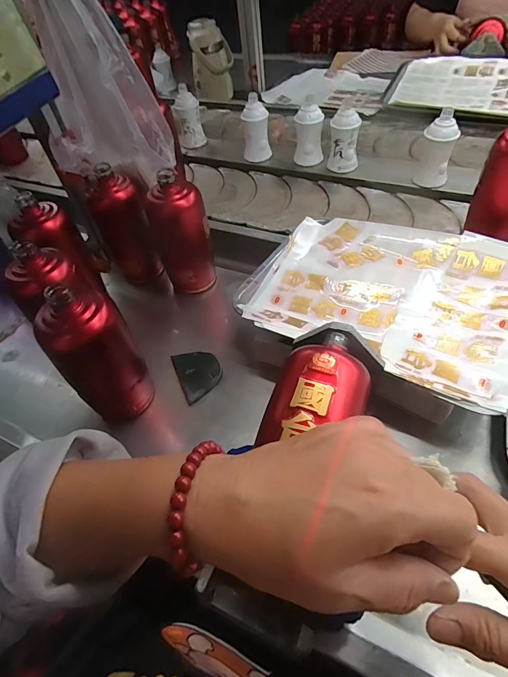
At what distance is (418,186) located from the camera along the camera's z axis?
693 millimetres

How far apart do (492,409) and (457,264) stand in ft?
0.78

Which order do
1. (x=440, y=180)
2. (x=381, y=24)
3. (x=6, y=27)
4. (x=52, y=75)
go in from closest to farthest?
(x=6, y=27) < (x=52, y=75) < (x=440, y=180) < (x=381, y=24)

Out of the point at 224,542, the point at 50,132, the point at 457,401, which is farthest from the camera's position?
the point at 50,132

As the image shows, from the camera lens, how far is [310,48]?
1.74 metres

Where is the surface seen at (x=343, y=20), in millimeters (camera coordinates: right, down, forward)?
(406, -1446, 1694)

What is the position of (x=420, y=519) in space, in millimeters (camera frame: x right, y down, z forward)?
(67, 74, 151)

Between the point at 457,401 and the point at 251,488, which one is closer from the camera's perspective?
the point at 251,488

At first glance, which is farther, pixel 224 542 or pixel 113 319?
pixel 113 319

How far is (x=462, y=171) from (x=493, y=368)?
49.1cm

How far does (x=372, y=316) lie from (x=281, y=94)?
2.850 feet

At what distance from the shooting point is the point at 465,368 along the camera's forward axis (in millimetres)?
408

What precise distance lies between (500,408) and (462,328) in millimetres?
119

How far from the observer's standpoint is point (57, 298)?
36.1 centimetres

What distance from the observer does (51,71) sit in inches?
19.06

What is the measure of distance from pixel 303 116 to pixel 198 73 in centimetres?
57.5

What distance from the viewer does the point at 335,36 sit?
1727 mm

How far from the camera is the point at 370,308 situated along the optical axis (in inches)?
19.45

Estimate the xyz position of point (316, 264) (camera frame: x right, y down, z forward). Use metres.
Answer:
(0.093, -0.110, 0.557)

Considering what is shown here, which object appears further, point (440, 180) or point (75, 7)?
point (440, 180)

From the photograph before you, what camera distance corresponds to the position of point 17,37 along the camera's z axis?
43.3 centimetres

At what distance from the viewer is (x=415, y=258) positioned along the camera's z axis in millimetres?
543

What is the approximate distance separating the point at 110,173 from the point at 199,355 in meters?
0.30
